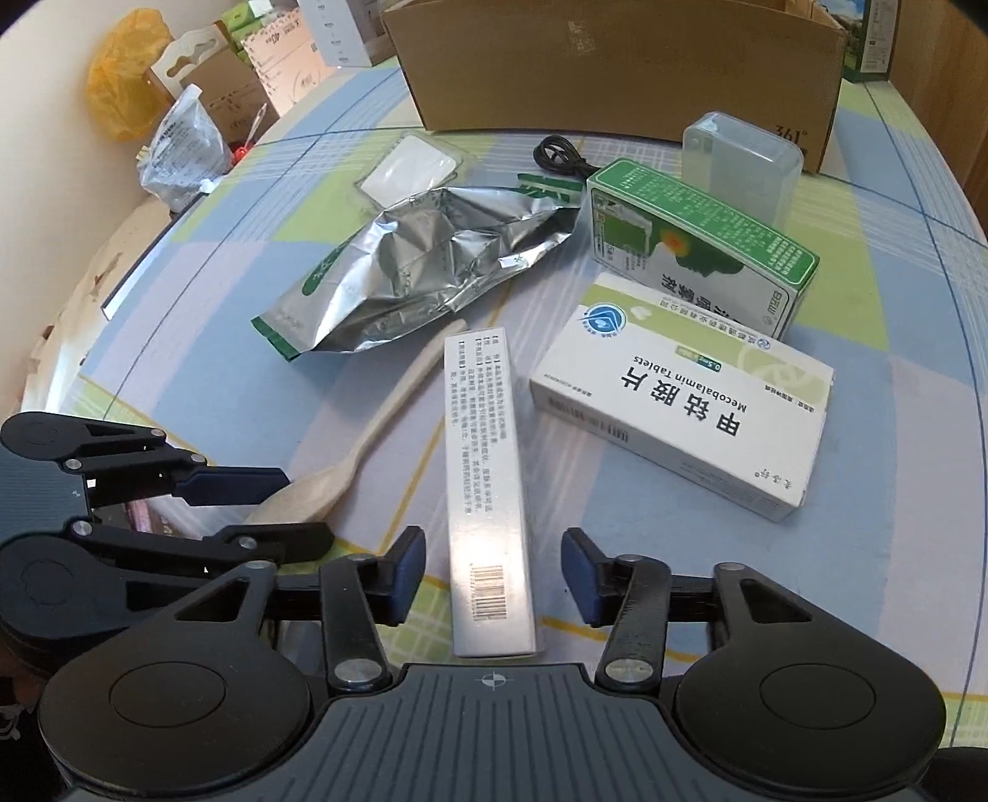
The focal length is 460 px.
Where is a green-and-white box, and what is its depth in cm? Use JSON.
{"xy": [660, 232], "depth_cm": 19.0}
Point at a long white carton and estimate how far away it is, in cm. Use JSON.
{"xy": [485, 491], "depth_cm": 15.4}
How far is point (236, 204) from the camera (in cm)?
38.0
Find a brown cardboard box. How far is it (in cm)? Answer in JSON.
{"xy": [633, 68], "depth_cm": 24.0}
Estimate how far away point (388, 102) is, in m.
0.410
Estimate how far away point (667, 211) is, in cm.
18.1
